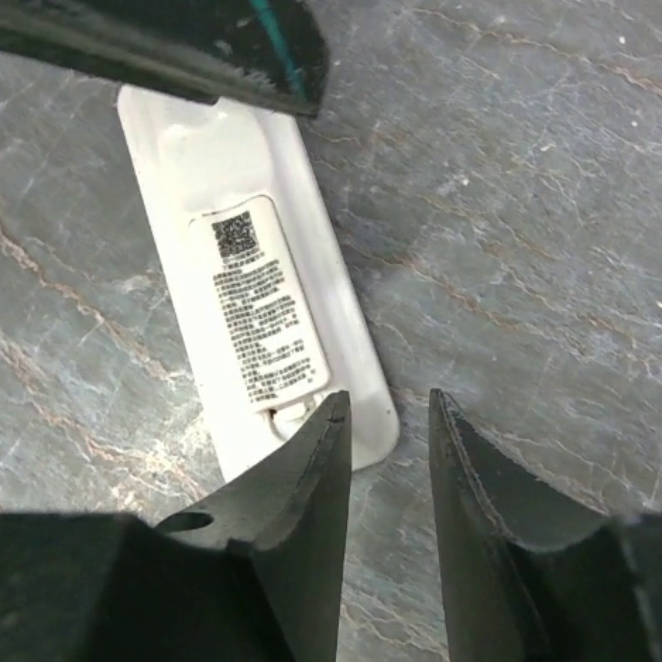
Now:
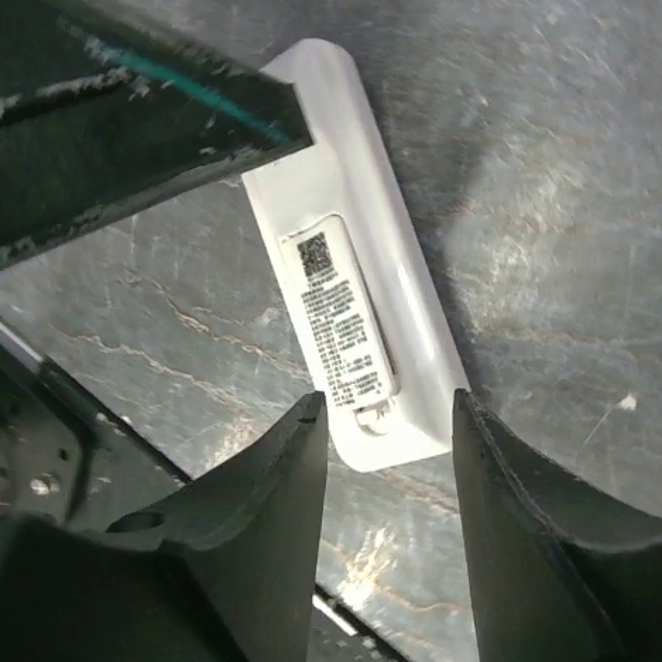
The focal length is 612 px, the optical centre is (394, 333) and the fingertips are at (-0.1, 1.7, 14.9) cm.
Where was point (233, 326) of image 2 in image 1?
[76, 278]
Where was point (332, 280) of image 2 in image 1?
[255, 261]
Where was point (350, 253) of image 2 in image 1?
[281, 237]
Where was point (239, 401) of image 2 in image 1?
[37, 368]
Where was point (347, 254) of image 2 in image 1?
[277, 237]
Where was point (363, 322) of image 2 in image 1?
[295, 305]
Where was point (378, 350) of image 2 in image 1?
[313, 337]
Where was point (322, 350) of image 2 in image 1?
[236, 338]
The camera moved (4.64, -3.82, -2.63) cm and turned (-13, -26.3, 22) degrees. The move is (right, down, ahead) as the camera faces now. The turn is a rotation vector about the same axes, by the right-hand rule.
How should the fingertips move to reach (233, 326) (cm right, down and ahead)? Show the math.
In image 1: (76, 278)
Lens distortion: small
Without the rotation = (76, 278) rotated by (13, 26.3, -22) degrees = (350, 212)
Disparity in x = 350 - 233 = 117 px
Pixels from centre = 350 - 394 = -44 px
Depth = (focal length · move right - pixels from centre · move ahead) / disparity = (612 · 4.64 - (-44) · (-2.63)) / 117 = (2839.68 - 115.72) / 117 = 2723.96 / 117 = 23.3 cm
Right of the camera = (x - centre x) · depth / focal length = (233 - 394) · 23.3 / 612 = -6.1 cm
Down from the camera = (y - centre y) · depth / focal length = (326 - 333) · 23.3 / 612 = -0.3 cm
Offset = (right, down, depth) - fingertips = (-6.1, -0.3, 23.3) - (-0.1, 1.7, 14.9) = (-6.0, -2.0, 8.4) cm
If I closed now, would that point be between the fingertips? no
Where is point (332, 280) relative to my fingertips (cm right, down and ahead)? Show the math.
In image 1: (255, 261)
Lens distortion: small
Without the rotation = (255, 261) rotated by (13, 26.3, -22) degrees = (489, 122)
Disparity in y = 122 - 280 = -158 px
Pixels from centre = 122 - 333 = -211 px
Depth = (focal length · move down - pixels from centre · move ahead) / disparity = (612 · (-3.82) - (-211) · (-2.63)) / (-158) = (-2337.84 - 554.93) / (-158) = -2892.77 / (-158) = 18.3 cm
Right of the camera = (x - centre x) · depth / focal length = (332 - 394) · 18.3 / 612 = -1.9 cm
Down from the camera = (y - centre y) · depth / focal length = (280 - 333) · 18.3 / 612 = -1.6 cm
Offset = (right, down, depth) - fingertips = (-1.9, -1.6, 18.3) - (-0.1, 1.7, 14.9) = (-1.8, -3.3, 3.4) cm
If I closed now, would that point be between the fingertips? no
